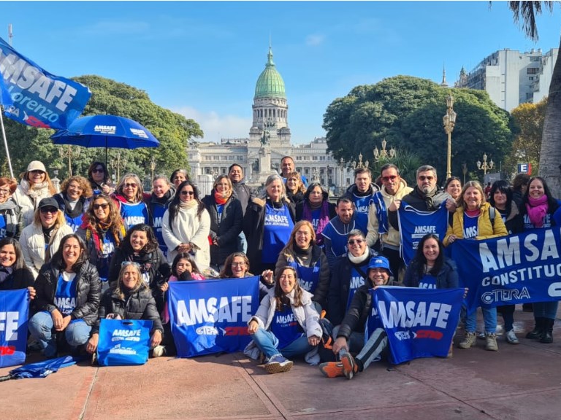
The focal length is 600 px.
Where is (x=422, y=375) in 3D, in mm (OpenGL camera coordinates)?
(1213, -1416, -5209)

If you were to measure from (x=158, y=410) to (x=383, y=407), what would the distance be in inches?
64.3

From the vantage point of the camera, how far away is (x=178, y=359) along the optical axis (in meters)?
5.78

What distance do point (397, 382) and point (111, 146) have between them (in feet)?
21.8

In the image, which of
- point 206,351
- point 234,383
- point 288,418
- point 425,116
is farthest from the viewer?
point 425,116

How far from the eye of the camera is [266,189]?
7230 millimetres

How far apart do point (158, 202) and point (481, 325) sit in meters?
4.15

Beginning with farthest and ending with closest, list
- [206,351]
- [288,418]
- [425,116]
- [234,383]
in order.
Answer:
[425,116] → [206,351] → [234,383] → [288,418]

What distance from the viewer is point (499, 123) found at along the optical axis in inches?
1870

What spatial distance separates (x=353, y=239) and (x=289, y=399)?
196 cm

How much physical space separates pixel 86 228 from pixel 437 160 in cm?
4281

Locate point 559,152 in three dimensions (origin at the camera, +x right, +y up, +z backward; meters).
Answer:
(5.71, 1.19, -12.57)

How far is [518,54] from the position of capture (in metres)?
79.0

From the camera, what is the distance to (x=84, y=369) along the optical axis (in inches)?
213

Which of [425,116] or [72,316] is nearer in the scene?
[72,316]

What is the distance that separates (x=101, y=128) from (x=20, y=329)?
12.5 ft

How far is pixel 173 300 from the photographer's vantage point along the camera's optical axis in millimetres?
5952

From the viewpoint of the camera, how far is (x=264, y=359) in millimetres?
5604

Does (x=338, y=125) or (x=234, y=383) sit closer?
(x=234, y=383)

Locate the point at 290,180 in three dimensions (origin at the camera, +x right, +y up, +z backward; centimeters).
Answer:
(13, 39, -789)

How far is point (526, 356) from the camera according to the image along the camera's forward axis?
5.76 meters

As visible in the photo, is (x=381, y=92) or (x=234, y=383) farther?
(x=381, y=92)

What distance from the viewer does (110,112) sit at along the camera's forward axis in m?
45.3
